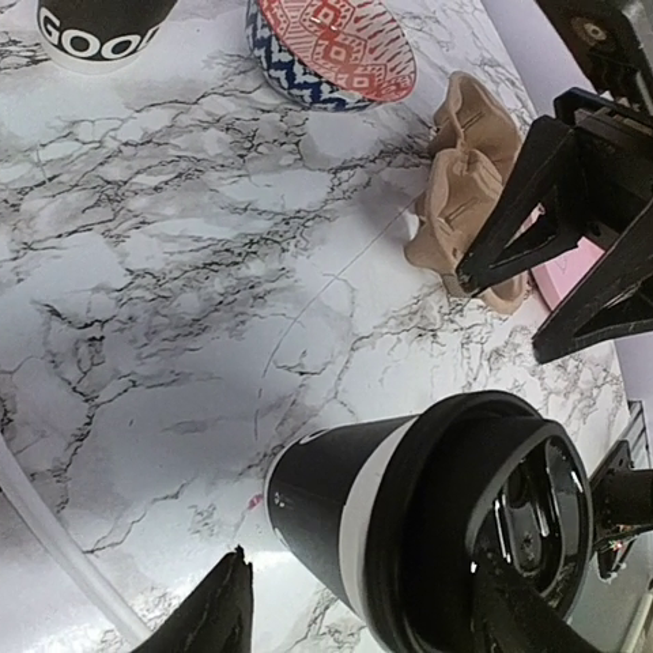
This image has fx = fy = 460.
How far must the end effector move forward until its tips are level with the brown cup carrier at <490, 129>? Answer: 35.3 cm.
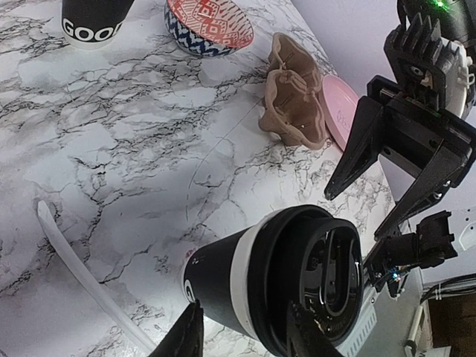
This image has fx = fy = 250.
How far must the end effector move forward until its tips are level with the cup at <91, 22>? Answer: 14.8 cm.
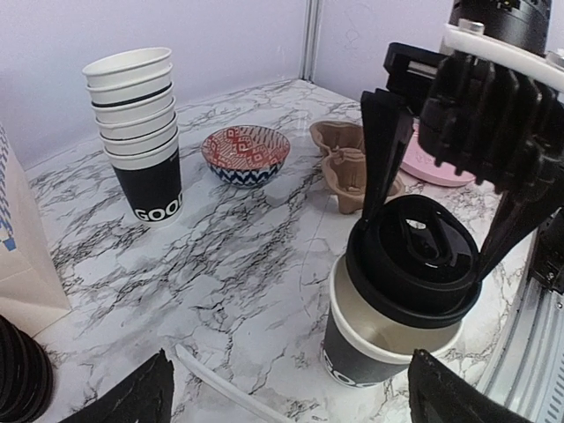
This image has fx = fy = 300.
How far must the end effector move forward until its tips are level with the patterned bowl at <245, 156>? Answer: 37.1 cm.
